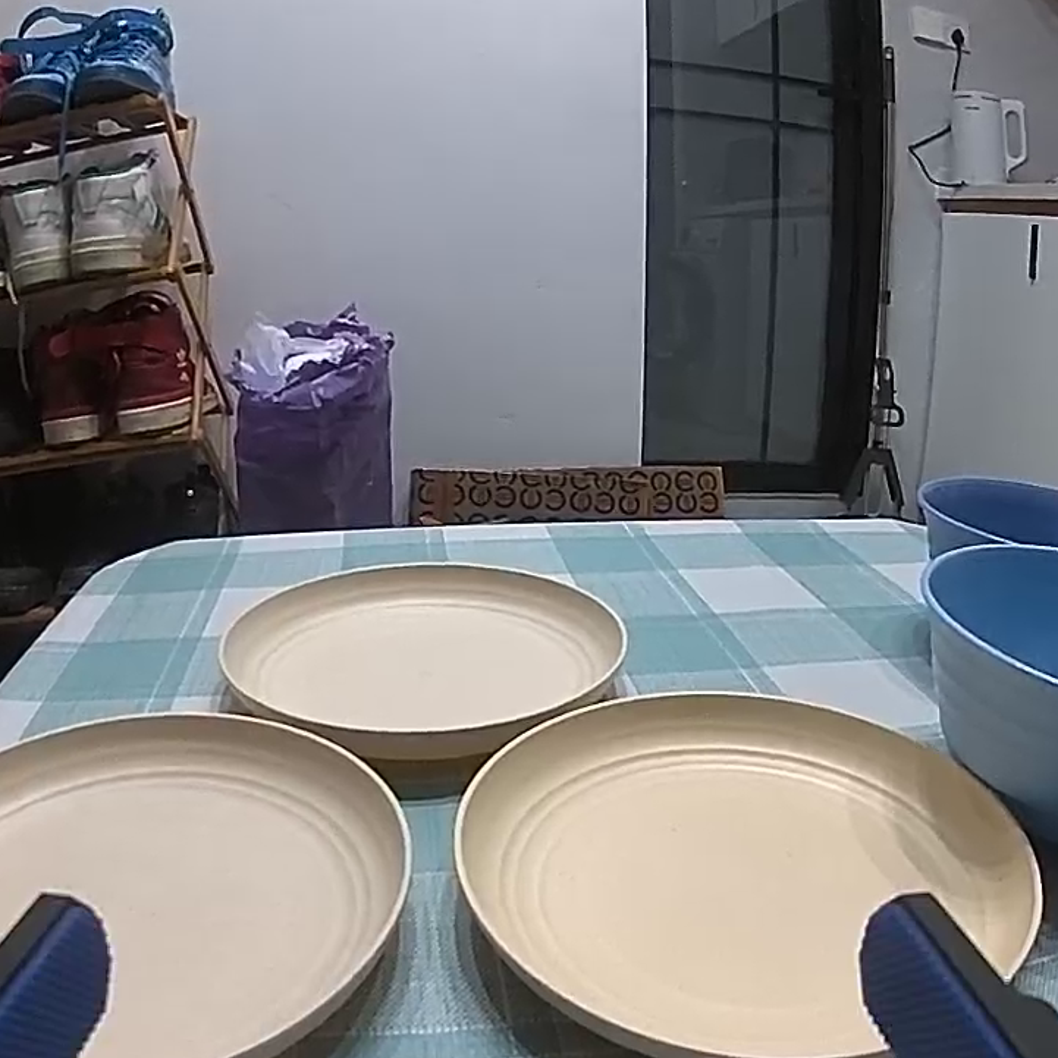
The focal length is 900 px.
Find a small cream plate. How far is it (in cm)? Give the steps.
Location: (407, 659)
Opposite edges: (224, 677), (624, 647)
Size in pixels = √((624 - 224)² + (677 - 647)²) = 401 px
Physical size ≈ 19.6 cm
Distance from the camera = focal length · physical size / size in pixels = 900 · 19.6 / 401 = 44.0 cm
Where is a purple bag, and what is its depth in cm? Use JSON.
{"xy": [317, 393], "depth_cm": 96.4}
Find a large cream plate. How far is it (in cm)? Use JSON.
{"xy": [684, 865], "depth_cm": 30.1}
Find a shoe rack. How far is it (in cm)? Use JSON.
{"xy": [90, 122], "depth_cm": 89.1}
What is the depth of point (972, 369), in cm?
185.0
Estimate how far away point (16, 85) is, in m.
0.820
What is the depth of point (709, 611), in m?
0.532
